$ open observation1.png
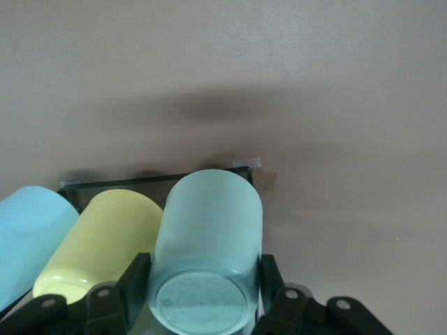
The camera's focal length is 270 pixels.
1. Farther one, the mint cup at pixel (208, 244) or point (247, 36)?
point (247, 36)
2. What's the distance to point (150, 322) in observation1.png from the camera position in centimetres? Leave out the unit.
20
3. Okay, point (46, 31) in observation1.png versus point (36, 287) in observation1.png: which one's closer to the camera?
point (36, 287) in observation1.png
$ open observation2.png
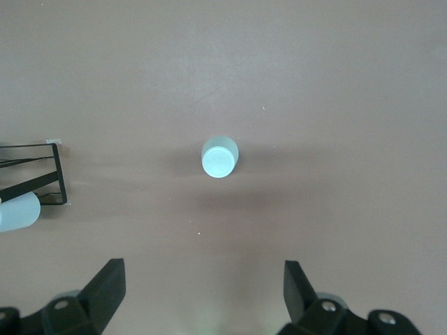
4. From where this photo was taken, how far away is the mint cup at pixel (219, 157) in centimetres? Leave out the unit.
46
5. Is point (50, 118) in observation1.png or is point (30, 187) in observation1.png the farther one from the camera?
point (50, 118) in observation1.png
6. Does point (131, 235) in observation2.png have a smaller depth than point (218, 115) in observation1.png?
No.
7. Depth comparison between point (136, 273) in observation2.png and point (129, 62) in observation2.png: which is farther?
point (136, 273) in observation2.png
